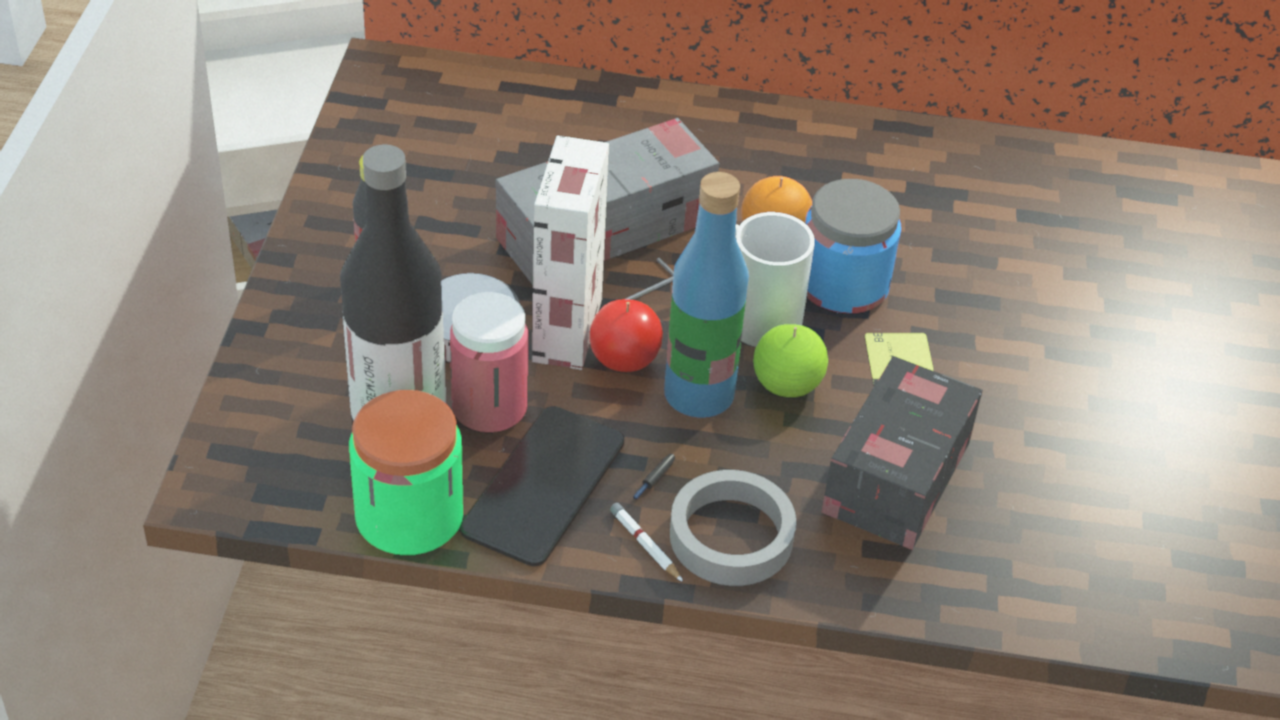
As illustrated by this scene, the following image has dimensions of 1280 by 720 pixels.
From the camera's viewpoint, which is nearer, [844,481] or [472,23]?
[844,481]

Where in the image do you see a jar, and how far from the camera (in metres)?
[852,245], 1.691 metres

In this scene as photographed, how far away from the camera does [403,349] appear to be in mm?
1496

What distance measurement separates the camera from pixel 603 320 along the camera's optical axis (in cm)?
165.9

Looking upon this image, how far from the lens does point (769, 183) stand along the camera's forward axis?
5.842ft

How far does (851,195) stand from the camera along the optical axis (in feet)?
5.638

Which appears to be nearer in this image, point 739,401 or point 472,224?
point 739,401

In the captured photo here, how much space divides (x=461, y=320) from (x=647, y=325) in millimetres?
172

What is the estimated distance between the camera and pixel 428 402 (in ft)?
4.944

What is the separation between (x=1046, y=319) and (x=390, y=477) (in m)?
0.630

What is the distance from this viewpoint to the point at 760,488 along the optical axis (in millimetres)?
1574

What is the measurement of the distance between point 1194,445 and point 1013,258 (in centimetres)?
25.6

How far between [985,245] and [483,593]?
596mm

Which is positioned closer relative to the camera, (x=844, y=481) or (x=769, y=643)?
(x=844, y=481)

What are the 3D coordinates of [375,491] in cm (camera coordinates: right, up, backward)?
(-19.9, -9.9, -148.7)

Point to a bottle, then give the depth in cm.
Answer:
[391,293], 145.9 cm

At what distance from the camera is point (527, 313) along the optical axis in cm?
173.3

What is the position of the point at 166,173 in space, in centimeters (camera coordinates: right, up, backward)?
(-47.7, 18.8, -199.0)

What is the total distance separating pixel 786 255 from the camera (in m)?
1.719
